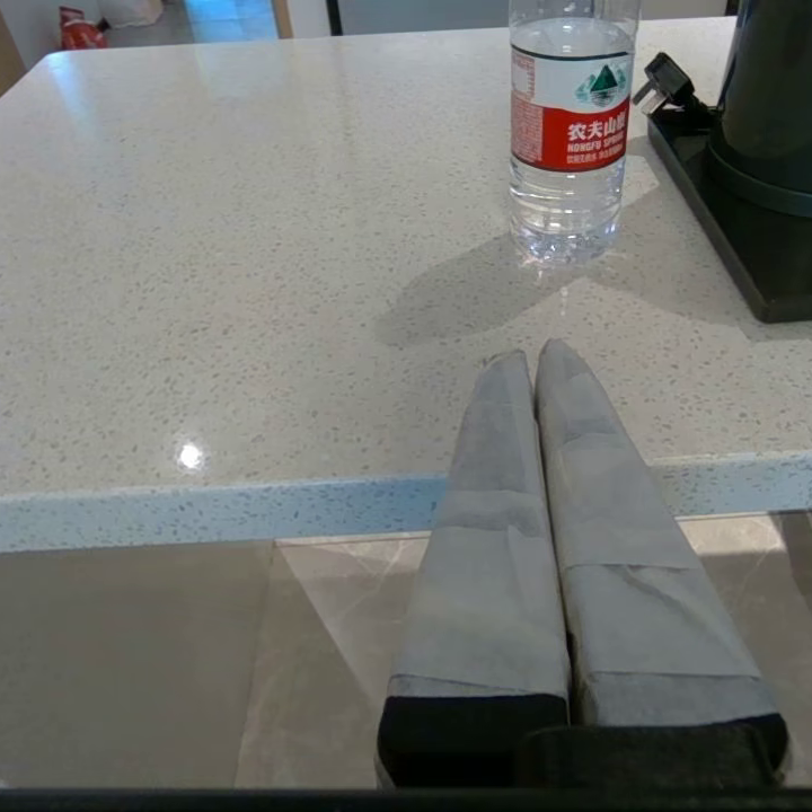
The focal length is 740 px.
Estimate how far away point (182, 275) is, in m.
0.446
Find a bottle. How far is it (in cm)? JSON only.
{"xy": [571, 35], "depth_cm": 34.7}
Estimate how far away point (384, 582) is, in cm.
131.3
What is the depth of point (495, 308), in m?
0.409
